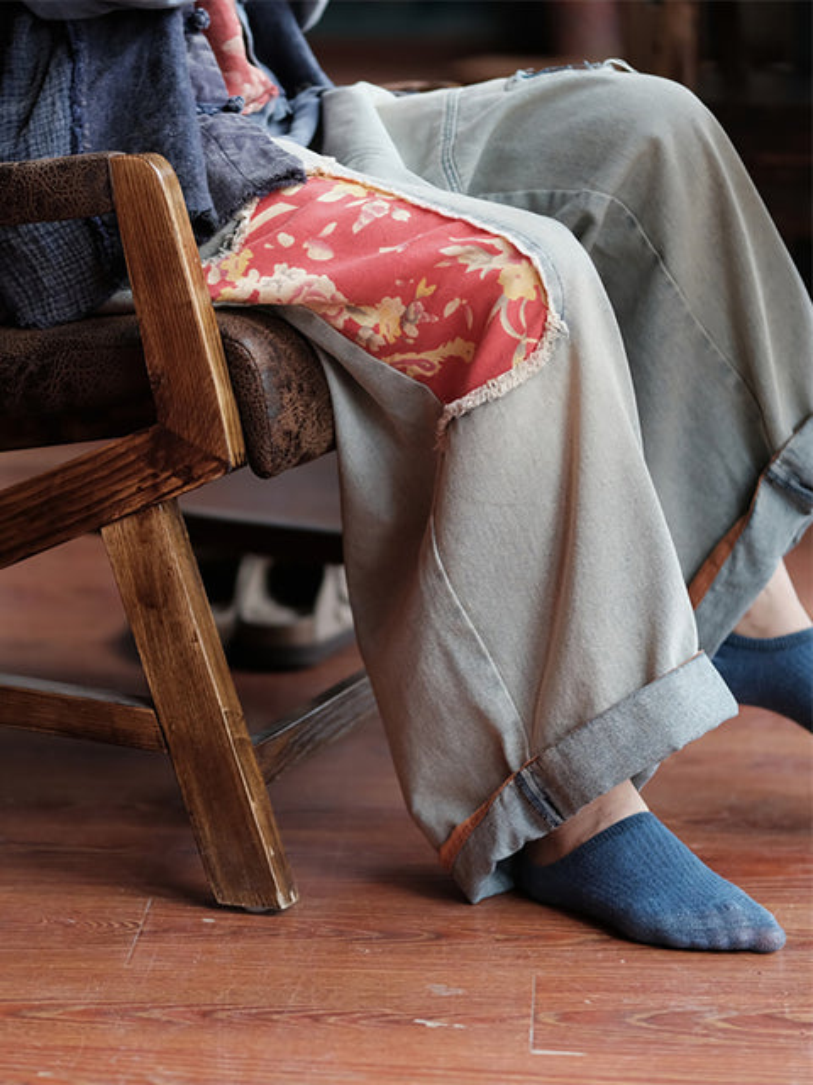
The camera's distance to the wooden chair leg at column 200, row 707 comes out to 1.69 meters.
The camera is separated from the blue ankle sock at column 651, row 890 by 1.65 meters.
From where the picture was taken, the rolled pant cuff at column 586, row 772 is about 1.61 meters away.
